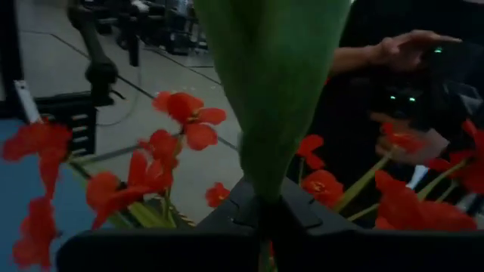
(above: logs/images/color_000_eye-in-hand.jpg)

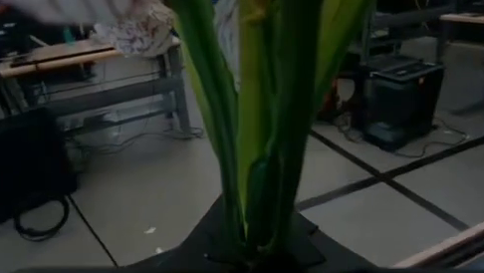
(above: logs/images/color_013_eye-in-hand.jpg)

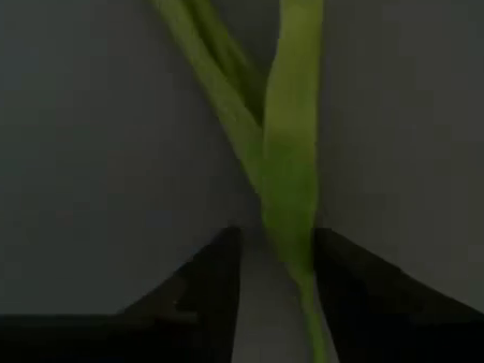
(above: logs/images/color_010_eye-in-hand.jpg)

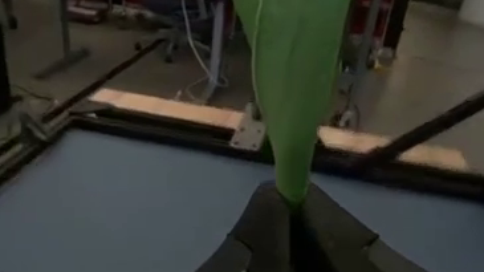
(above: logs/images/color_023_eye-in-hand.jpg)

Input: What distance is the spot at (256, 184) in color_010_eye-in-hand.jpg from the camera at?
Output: 0.10 m.
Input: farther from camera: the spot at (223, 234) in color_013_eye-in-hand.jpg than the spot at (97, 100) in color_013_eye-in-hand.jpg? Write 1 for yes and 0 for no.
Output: 0
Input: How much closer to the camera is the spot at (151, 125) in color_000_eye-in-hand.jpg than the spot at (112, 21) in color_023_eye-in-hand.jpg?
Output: 2.27 m.
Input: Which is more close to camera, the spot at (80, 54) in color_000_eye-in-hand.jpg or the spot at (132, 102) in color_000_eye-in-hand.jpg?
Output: The spot at (132, 102) in color_000_eye-in-hand.jpg.
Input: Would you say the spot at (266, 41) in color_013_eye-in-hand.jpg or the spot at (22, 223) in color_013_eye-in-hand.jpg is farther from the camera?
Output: The spot at (22, 223) in color_013_eye-in-hand.jpg.
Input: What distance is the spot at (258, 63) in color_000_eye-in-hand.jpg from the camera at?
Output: 0.06 m.
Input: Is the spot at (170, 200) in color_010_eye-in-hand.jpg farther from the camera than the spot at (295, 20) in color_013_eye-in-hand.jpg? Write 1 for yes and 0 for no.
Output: 1
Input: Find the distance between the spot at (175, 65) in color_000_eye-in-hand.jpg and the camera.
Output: 4.44 m.
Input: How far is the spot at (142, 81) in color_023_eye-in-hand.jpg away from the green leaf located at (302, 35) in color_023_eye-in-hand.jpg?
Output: 3.29 m.
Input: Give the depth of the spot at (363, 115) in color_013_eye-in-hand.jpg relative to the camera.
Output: 2.66 m.
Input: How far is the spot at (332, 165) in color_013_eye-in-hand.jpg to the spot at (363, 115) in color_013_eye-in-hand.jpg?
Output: 0.58 m.
